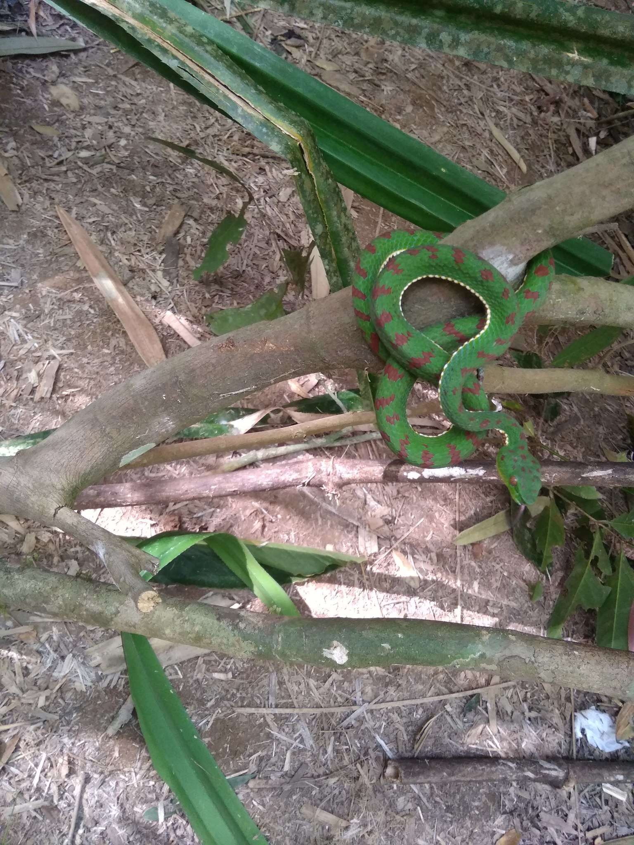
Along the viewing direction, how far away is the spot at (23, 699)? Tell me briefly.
About 518 millimetres.
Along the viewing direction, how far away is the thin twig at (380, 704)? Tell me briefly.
About 583 millimetres.
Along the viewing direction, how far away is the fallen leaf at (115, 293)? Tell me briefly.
About 596 millimetres.
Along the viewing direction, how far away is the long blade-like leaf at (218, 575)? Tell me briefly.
About 530 millimetres.
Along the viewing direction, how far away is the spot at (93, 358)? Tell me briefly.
About 595 millimetres.
